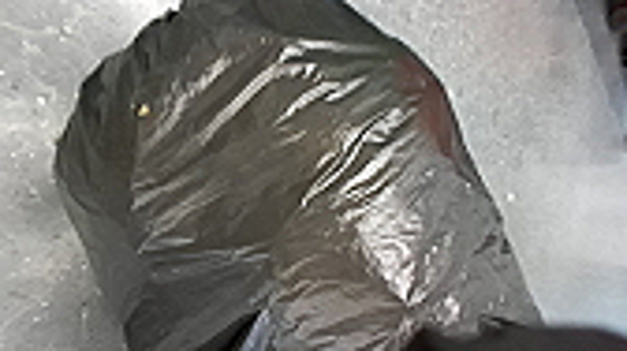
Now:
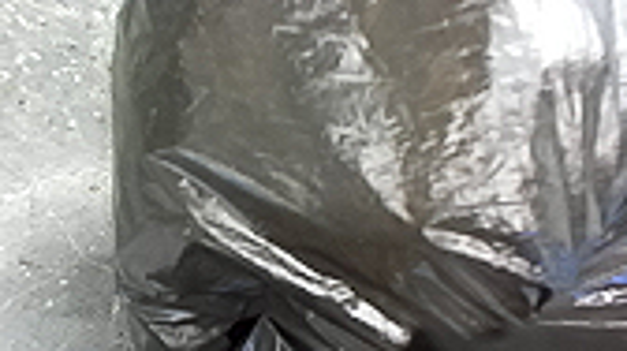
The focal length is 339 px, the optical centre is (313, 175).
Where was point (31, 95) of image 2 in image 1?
out of view
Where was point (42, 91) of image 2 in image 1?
out of view
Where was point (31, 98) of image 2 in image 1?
out of view
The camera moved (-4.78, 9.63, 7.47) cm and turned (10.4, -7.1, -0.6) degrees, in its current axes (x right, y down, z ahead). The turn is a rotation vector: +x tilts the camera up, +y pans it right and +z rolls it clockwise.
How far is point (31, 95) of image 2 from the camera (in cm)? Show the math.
Same point in image 1: out of view, so can't triangulate
Depth by eye ≈ 18.4 cm
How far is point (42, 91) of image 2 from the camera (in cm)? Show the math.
Same point in image 1: out of view, so can't triangulate
Depth by eye ≈ 18.6 cm
